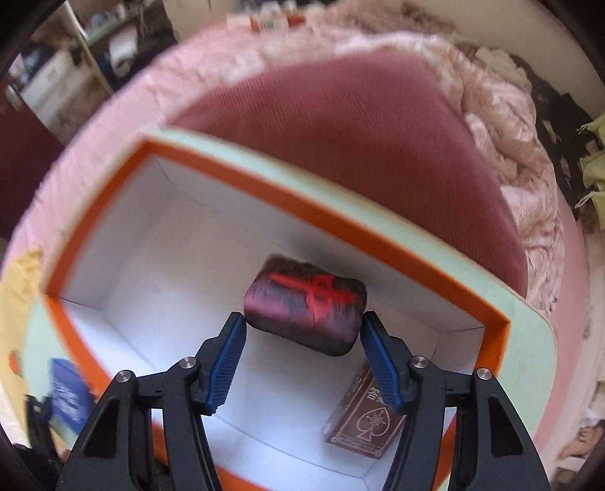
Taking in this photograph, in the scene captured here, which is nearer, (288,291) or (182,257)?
(288,291)

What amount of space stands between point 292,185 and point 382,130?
0.346 feet

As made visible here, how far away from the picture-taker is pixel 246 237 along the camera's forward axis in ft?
0.529

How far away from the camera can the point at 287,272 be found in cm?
10.9

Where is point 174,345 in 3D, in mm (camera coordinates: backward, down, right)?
(-136, 62, -90)

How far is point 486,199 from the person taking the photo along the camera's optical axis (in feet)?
0.527

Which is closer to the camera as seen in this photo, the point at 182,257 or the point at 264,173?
the point at 264,173

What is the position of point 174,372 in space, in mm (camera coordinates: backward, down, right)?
(-62, 39, -43)

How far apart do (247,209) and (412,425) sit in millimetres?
135

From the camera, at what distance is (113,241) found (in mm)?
140

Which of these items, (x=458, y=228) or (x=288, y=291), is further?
(x=458, y=228)

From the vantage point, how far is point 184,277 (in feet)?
0.499

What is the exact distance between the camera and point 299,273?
108 millimetres

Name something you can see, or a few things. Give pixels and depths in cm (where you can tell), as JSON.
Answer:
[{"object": "blurred dark pouch", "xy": [306, 309], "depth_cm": 9.9}, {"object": "pale green table", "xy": [529, 340]}, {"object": "box", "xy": [302, 211], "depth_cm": 11.3}, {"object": "brown card pack", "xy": [362, 422]}]

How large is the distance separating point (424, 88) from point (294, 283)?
237mm

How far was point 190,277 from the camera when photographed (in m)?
0.152

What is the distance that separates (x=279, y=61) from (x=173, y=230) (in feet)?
1.729

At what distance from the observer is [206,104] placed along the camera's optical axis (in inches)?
7.76
